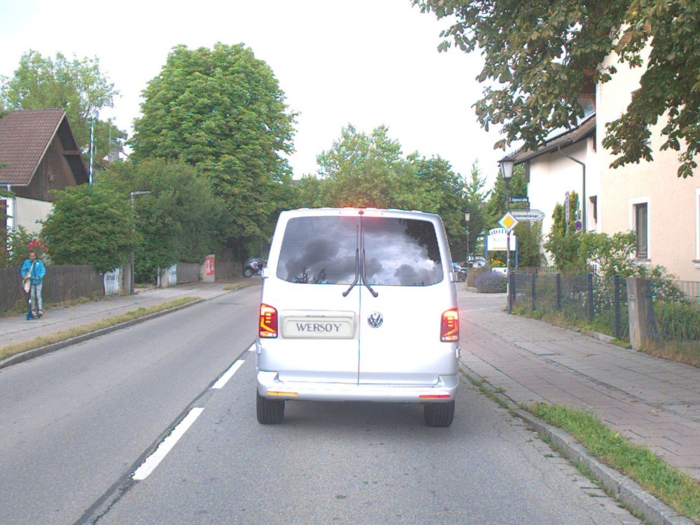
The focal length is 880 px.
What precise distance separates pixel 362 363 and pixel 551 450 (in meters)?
1.70

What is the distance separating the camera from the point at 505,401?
32.0 ft

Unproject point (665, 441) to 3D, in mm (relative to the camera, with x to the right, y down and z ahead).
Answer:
(2518, 1361, 7085)

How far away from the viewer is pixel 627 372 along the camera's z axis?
1171cm

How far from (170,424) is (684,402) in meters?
5.25

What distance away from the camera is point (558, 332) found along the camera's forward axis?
59.1 feet

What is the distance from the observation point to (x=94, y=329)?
57.1 feet

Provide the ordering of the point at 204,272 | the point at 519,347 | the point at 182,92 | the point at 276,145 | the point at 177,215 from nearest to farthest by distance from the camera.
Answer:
the point at 519,347
the point at 177,215
the point at 204,272
the point at 182,92
the point at 276,145

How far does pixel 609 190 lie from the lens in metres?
24.9

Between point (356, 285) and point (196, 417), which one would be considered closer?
point (356, 285)

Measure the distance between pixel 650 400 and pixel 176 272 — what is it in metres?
36.5

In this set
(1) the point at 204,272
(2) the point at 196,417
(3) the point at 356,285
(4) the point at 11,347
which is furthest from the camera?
(1) the point at 204,272

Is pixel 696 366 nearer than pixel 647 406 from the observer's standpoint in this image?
No

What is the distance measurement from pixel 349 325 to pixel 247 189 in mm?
46503

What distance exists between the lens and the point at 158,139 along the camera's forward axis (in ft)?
175

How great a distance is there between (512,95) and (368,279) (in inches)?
171

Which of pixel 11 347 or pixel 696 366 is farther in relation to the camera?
pixel 11 347

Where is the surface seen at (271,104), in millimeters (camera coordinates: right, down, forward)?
(-5173, -9993, 58422)

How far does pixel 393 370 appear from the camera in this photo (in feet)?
24.7

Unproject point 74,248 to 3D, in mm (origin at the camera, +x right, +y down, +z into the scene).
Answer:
(-8822, -439, 28107)

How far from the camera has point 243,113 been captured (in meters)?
54.6

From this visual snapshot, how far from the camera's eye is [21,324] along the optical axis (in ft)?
62.0

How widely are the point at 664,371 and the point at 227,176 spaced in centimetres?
4241
